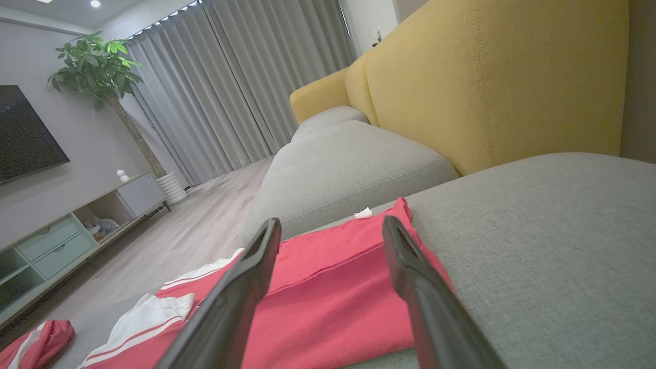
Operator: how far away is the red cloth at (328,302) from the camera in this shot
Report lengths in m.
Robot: 0.23 metres
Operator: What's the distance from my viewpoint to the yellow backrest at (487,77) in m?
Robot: 0.45 metres
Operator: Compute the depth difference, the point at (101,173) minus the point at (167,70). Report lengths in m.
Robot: -0.71 metres
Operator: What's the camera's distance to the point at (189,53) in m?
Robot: 3.22 metres
